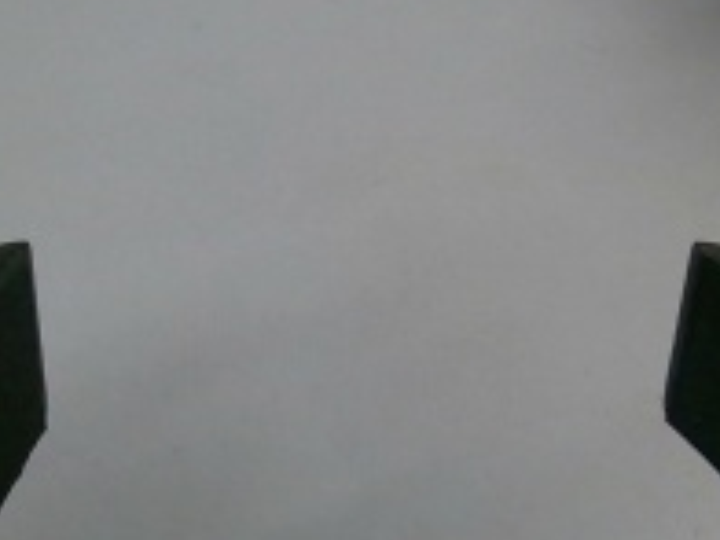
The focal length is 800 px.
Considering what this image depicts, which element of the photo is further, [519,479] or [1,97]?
[1,97]

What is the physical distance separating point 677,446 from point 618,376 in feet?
0.07

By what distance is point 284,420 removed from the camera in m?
0.18

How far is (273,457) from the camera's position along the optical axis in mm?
178

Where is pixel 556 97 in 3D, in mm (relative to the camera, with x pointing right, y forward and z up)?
(64, 268, 57)

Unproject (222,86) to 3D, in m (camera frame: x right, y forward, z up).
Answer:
(-0.041, 0.236, 0.055)

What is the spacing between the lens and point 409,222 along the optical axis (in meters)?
0.22

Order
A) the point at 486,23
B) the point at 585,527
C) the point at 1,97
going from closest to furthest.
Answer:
the point at 585,527 < the point at 1,97 < the point at 486,23

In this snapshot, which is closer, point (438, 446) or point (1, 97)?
point (438, 446)

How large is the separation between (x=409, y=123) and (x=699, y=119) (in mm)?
105

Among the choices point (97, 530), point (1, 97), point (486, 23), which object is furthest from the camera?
point (486, 23)

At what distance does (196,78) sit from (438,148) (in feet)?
0.25

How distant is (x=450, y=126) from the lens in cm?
24.8

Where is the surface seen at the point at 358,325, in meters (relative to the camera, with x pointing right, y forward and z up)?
(-0.001, 0.202, -0.014)

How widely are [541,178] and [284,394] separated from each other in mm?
109

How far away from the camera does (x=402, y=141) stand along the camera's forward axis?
0.790 feet

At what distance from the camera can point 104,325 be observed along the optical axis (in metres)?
0.19

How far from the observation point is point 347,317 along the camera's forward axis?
0.666 feet

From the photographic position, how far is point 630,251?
0.24 metres

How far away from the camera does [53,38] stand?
231 mm

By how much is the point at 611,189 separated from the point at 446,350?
8.4 centimetres

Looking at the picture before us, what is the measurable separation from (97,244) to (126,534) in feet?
0.24
